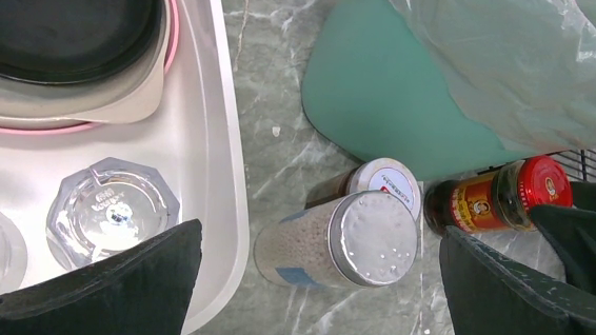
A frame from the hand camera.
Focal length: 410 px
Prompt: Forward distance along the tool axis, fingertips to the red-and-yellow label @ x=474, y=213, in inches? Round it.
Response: 6 in or so.

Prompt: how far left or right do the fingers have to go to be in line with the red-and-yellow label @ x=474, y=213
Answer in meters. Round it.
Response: I'd say 0.14 m to the right.

